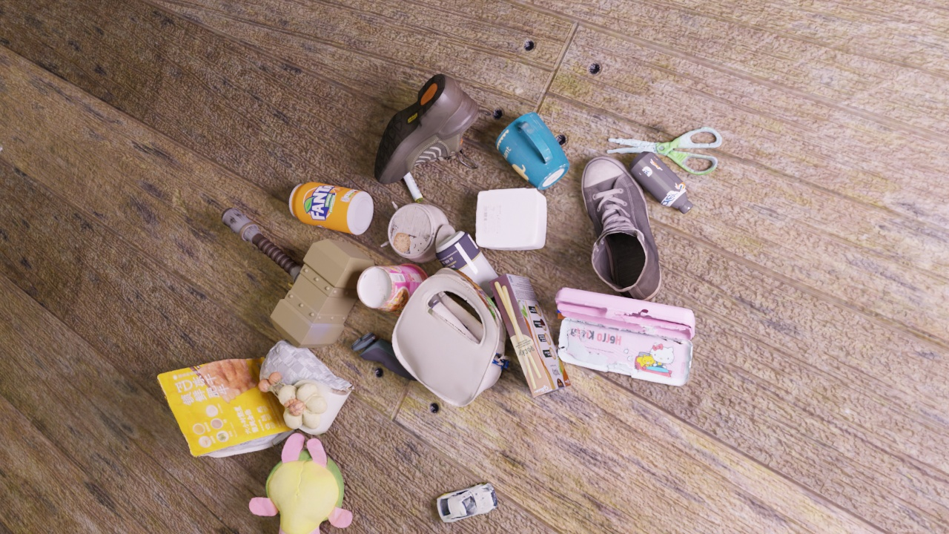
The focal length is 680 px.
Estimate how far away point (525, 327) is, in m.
1.04
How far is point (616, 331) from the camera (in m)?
0.98
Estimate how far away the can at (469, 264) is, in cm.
110.8
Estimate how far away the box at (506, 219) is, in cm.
111.8
